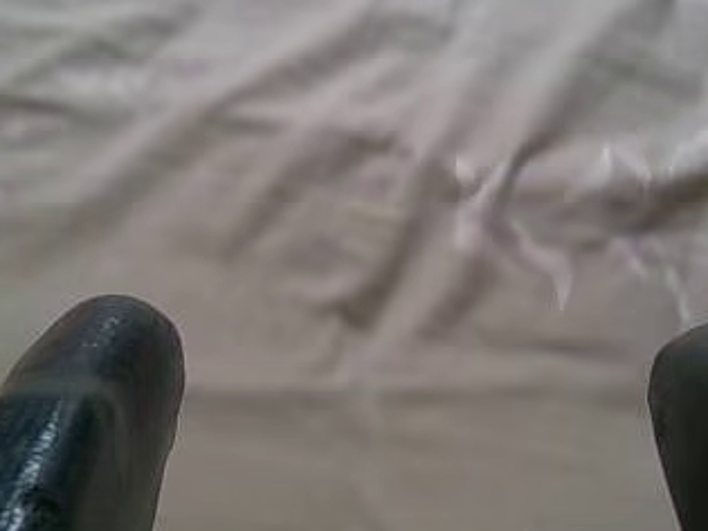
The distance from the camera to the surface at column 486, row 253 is 42.5 cm.
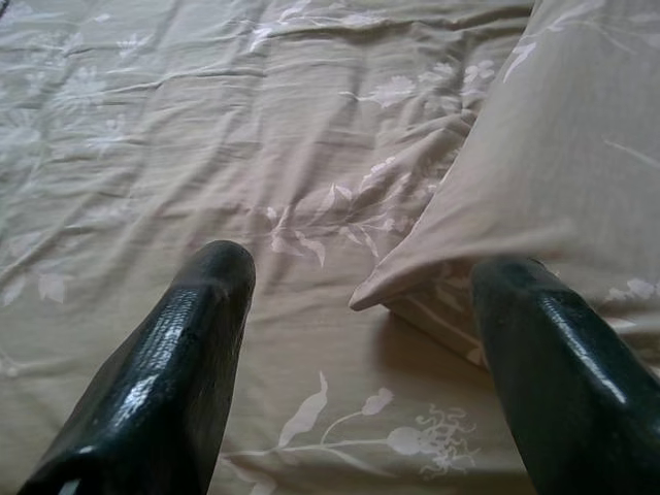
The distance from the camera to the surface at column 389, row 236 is 45.0 cm.
